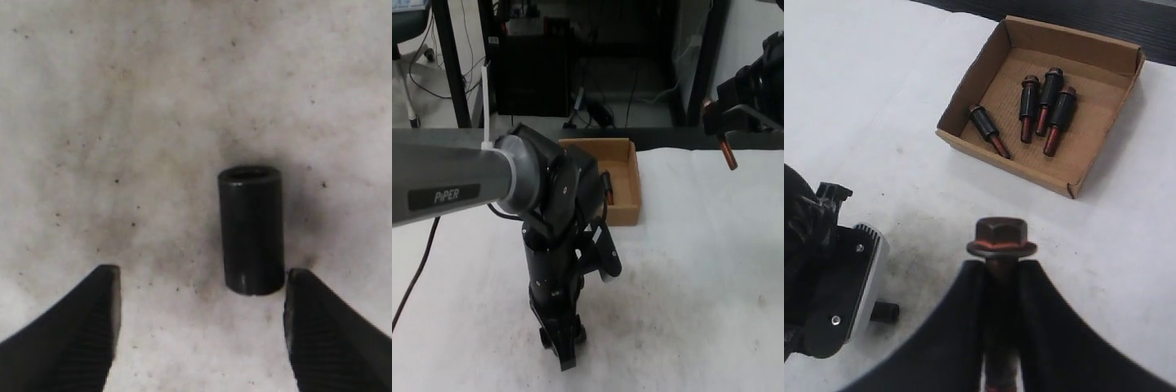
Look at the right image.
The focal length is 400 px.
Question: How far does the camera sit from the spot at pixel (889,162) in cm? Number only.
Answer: 46

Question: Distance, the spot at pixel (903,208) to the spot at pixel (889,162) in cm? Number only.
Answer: 6

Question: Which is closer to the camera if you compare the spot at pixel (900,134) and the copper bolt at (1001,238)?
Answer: copper bolt at (1001,238)

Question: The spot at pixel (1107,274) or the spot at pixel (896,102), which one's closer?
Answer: spot at pixel (1107,274)

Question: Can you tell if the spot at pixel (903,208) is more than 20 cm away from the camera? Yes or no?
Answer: yes

